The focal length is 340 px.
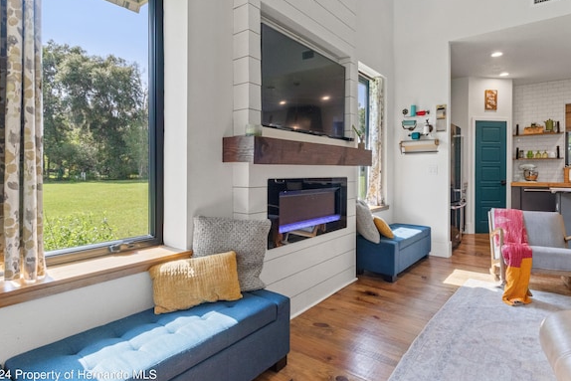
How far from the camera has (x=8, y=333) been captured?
1.47 meters

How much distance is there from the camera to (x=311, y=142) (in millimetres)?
2868

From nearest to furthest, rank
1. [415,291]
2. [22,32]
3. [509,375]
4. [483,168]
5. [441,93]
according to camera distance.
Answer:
[22,32]
[509,375]
[415,291]
[441,93]
[483,168]

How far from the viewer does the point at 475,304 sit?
2905 millimetres

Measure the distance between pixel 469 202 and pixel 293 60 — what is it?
199 inches

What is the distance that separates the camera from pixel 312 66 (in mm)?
3005

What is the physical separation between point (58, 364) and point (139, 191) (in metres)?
1.09

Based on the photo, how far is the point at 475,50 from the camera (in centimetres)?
481

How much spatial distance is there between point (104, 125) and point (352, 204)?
7.78ft

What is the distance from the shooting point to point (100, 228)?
2046mm

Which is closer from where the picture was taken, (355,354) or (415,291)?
(355,354)

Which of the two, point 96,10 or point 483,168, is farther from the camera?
point 483,168

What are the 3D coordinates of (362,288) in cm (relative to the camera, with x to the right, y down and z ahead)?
(76, 97, 335)

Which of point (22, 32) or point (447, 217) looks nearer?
point (22, 32)

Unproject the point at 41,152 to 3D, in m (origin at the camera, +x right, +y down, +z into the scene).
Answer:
(-1.17, -0.18, 1.65)

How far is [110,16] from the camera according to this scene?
2.07 m

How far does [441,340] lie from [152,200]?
2156mm

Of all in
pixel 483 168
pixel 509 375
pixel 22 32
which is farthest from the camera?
pixel 483 168

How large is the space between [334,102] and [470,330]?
87.9 inches

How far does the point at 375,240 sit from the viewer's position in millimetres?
3611

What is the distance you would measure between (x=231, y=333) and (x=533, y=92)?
7.71 metres

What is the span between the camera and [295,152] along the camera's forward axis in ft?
8.34

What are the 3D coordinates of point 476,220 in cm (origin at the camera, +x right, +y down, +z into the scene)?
(362, 56, 632)
